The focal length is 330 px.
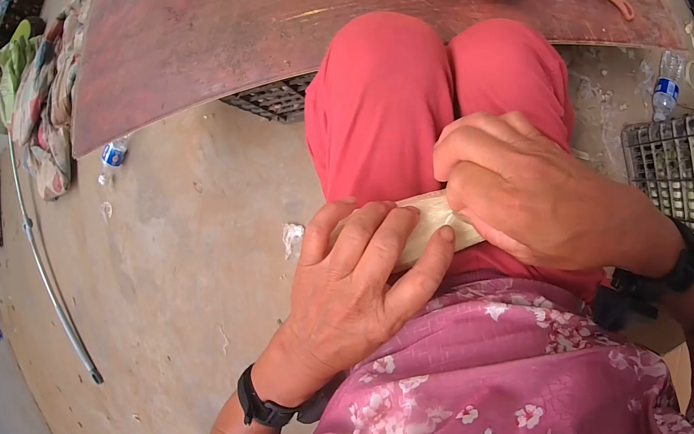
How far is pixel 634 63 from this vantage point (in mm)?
501

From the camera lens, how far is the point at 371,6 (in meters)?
0.328

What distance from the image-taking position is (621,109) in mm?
519

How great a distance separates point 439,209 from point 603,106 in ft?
1.974

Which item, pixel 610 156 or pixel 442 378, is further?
pixel 610 156

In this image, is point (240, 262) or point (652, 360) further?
point (240, 262)

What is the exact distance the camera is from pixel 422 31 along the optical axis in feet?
0.712

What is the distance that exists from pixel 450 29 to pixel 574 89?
425 mm

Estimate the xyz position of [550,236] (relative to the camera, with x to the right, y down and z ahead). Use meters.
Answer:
(0.105, 0.011, 0.151)

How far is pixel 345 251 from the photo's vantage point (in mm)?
199

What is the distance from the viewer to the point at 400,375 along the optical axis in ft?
0.727

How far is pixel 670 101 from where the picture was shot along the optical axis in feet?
1.496

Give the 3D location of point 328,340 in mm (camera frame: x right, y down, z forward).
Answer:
(-16, 84, 220)

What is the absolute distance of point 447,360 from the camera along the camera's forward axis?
0.206m

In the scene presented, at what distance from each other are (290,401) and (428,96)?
0.263m

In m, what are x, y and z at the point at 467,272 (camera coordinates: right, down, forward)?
(0.106, 0.051, 0.281)

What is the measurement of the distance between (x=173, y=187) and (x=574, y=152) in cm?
89.2

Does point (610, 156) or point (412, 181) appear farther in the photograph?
point (610, 156)

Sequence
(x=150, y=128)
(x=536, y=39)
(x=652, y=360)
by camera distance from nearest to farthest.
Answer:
(x=652, y=360) < (x=536, y=39) < (x=150, y=128)

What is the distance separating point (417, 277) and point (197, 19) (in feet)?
1.399

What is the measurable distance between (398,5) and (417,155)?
0.672 feet

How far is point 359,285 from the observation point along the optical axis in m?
0.198

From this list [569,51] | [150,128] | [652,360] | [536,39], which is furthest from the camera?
[150,128]
